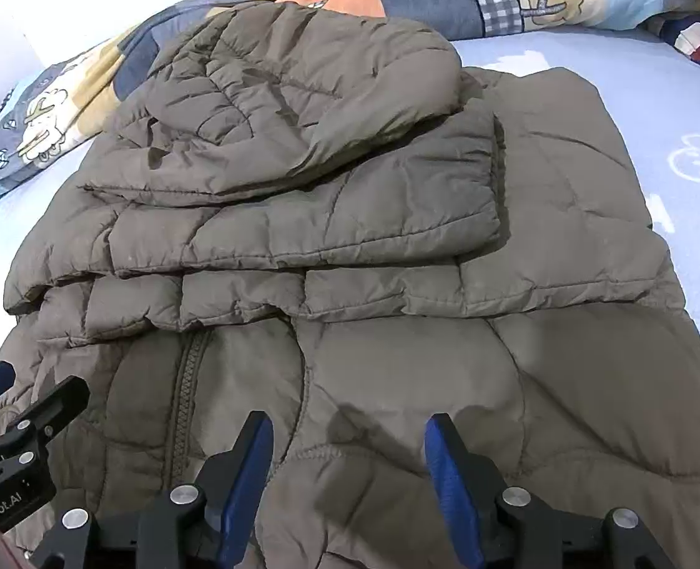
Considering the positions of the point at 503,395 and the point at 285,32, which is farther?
the point at 285,32

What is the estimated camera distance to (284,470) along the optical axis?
14.0cm

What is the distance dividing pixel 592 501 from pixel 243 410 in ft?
0.490

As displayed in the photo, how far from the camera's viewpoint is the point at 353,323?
0.171m

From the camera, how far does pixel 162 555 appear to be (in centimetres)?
4.8

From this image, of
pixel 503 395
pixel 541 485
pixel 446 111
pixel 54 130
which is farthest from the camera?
pixel 54 130

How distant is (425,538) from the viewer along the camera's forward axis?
11.3 centimetres

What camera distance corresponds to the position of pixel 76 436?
0.172 m

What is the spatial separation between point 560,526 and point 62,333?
26.8cm

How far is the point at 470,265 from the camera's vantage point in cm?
16.1

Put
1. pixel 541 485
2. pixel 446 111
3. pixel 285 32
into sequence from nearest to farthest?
pixel 541 485, pixel 446 111, pixel 285 32

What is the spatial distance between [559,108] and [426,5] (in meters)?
0.287

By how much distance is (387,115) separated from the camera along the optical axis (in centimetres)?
17.0

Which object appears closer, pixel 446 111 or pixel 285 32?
pixel 446 111

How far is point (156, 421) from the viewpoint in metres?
0.166

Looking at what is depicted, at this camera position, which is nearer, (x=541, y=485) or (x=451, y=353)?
(x=541, y=485)

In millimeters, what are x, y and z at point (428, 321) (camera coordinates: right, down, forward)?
(34, 16, 165)

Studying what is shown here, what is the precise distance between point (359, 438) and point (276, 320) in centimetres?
7.1

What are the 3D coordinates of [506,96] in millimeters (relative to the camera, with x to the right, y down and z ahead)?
(104, -129, 222)

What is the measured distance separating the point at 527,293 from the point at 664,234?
0.470ft

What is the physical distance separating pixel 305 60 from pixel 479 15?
30.2 cm

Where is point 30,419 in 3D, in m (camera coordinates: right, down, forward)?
(-0.139, 0.054, 0.116)

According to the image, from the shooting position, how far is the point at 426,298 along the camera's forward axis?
0.536ft
